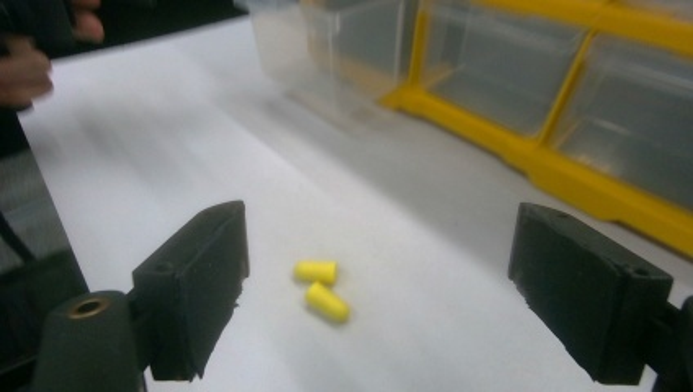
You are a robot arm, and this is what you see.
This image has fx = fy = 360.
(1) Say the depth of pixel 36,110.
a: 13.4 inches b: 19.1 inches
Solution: a
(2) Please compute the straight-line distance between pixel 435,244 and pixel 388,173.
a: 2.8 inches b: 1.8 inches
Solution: a
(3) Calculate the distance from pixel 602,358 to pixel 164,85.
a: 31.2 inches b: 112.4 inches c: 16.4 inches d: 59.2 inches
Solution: c
